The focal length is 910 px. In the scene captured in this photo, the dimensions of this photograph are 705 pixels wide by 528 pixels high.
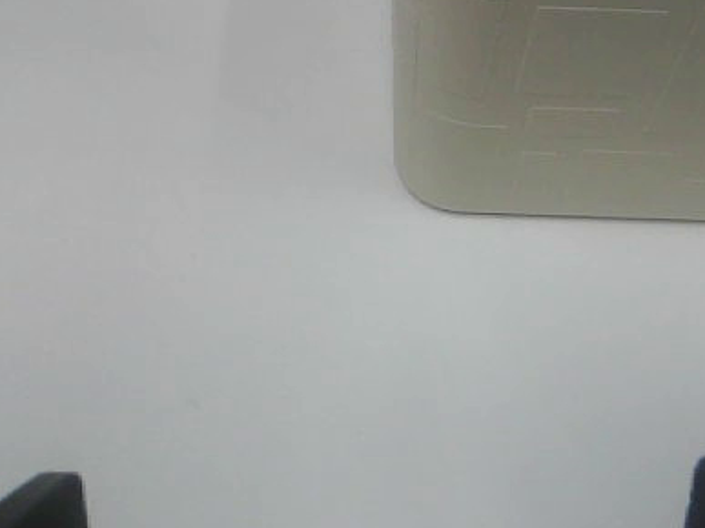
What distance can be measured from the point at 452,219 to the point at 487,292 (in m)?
0.042

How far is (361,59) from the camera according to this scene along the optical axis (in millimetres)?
487

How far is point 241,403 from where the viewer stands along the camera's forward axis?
1.207 ft

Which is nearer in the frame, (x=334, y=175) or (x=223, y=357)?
(x=223, y=357)

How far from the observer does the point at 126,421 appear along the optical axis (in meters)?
0.362

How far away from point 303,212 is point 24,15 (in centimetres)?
20.1

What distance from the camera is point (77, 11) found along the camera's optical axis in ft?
1.651

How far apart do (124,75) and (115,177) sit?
6.9cm

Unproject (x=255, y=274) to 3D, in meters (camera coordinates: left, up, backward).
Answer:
(0.043, -0.005, -0.405)

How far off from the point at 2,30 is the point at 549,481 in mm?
362

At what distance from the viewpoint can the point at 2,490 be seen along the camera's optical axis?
0.345 m

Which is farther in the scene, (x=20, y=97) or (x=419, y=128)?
(x=20, y=97)

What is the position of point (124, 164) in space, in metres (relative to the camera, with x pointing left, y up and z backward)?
(0.108, 0.047, -0.440)

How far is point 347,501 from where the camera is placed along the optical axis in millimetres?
344

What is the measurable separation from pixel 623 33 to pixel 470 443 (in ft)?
0.537

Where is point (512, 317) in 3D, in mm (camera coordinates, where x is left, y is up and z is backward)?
(-70, -23, -394)

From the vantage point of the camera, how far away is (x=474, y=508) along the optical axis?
0.343 metres

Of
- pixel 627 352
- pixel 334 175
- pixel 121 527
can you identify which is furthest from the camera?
pixel 334 175

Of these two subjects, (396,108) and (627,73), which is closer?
(627,73)

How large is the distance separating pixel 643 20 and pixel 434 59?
0.076 metres

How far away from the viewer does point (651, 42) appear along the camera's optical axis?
324mm

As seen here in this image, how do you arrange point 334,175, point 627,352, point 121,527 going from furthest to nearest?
point 334,175 > point 627,352 > point 121,527

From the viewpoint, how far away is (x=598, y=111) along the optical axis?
35.7 cm
